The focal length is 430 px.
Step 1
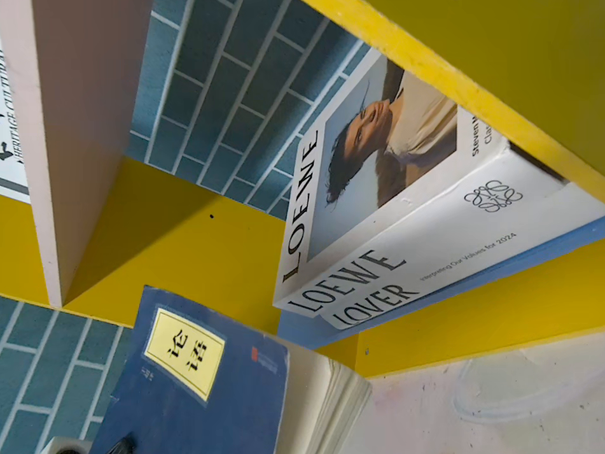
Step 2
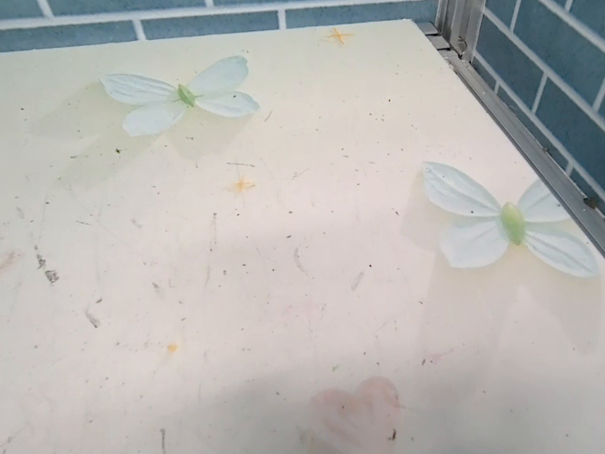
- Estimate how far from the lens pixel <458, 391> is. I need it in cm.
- approx. 17.3 cm
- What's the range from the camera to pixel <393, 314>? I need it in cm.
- approx. 20.1 cm
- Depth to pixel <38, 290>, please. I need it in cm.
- approx. 22.7 cm
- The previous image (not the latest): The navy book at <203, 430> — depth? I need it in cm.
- approx. 21.8 cm
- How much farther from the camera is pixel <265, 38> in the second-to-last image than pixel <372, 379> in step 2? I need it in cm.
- 32.8 cm
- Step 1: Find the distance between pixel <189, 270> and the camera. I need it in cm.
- approx. 60.9 cm
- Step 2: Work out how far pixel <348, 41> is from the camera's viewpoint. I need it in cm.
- approx. 38.9 cm
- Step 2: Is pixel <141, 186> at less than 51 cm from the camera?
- yes
